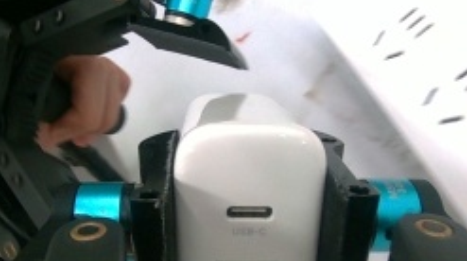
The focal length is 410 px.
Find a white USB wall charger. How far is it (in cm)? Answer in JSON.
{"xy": [250, 163], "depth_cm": 9.2}
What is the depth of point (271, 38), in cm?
28.0
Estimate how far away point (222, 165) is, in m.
0.09
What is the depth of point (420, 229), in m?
0.08
